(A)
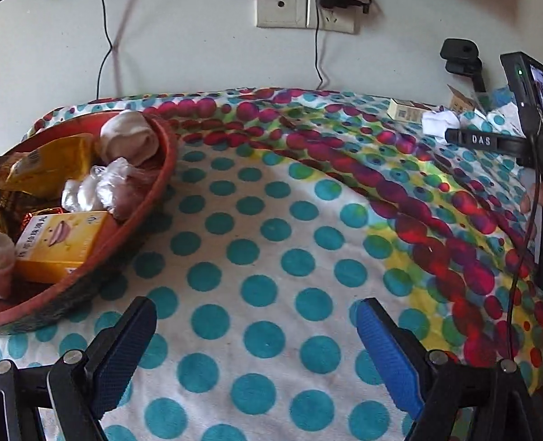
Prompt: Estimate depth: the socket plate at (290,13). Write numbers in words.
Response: thirty-six centimetres

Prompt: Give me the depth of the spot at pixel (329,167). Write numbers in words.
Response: twenty-eight centimetres

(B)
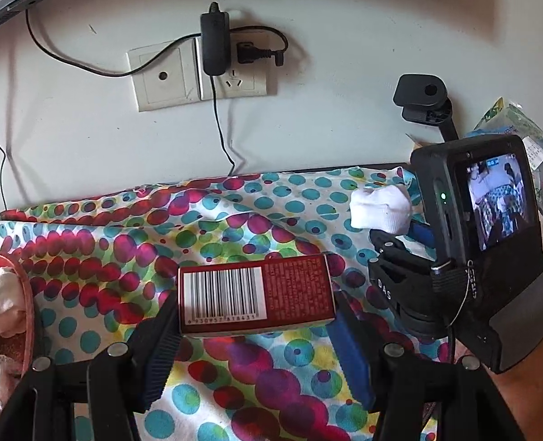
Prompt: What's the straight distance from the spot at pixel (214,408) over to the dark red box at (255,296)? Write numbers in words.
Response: thirteen centimetres

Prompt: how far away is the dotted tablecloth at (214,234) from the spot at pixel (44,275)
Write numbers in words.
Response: twenty-three centimetres

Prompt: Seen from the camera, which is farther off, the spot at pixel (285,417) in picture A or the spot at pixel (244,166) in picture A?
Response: the spot at pixel (244,166) in picture A

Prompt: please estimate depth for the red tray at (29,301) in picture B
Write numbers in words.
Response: eighteen centimetres

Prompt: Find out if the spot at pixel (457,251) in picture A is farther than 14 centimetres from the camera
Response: yes

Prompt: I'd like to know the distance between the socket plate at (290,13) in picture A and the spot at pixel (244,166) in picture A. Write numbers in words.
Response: thirty centimetres

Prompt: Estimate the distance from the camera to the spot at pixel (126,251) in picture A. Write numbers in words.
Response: seventeen centimetres

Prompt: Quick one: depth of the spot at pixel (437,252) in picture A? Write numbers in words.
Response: twenty centimetres

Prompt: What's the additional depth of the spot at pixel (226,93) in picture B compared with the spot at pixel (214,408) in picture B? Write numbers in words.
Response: fifteen centimetres

